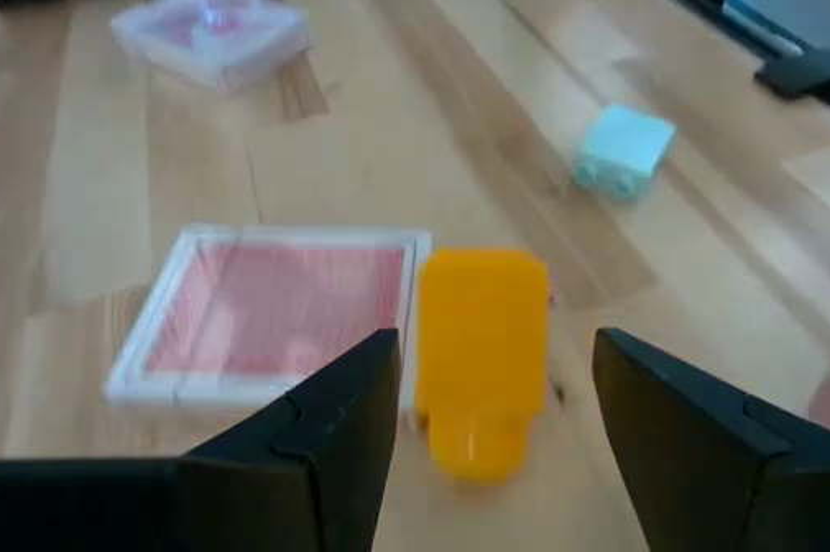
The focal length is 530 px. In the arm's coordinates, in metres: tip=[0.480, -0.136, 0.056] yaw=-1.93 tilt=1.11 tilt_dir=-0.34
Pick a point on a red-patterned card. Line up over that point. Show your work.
Red-patterned card: pixel (273, 296)
Where the gripper would land: (505, 425)
Gap right in the image ~ -0.072 m
Gap up in the image ~ 0.049 m
Image right, in the arm's axes = (cos(yaw), sin(yaw)) = (cos(-1.93), sin(-1.93)) = (-0.352, -0.936)
Image up, in the arm's axes = (-sin(yaw), cos(yaw)) = (0.936, -0.352)
Move = gap right * image right + gap up * image up = -0.072 * (-0.352, -0.936) + 0.049 * (0.936, -0.352) = (0.071, 0.050) m
Target = tip + move = (0.480, -0.136) + (0.071, 0.050) = (0.551, -0.086) m
Length of the move = sqrt(0.071**2 + 0.050**2) = 0.087 m
Lined up before the move (within 0.02 m)? 0.087 >= 0.02, so no
